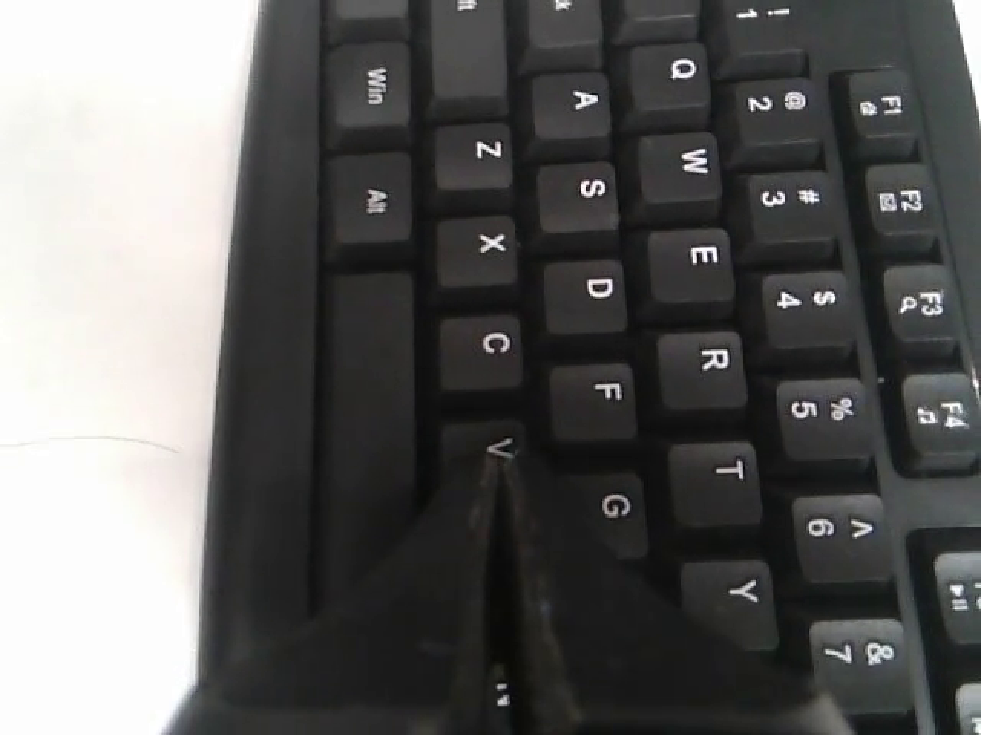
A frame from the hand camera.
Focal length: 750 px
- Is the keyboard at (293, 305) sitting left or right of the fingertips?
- left
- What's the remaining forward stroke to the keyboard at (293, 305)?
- 1.4 inches
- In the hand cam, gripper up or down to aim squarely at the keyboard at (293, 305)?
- up
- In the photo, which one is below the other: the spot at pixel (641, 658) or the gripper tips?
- the spot at pixel (641, 658)
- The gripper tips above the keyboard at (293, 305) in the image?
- no
